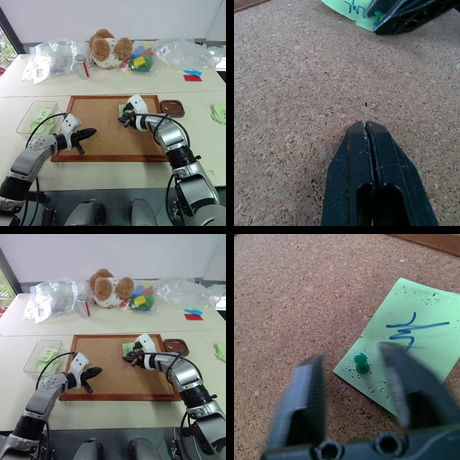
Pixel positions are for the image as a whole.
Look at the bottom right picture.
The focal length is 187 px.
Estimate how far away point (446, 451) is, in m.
0.042
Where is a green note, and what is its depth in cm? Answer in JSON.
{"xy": [419, 338], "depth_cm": 11.4}
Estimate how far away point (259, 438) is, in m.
0.104
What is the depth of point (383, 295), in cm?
13.4
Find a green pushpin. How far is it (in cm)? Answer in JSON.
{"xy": [361, 363], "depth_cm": 10.4}
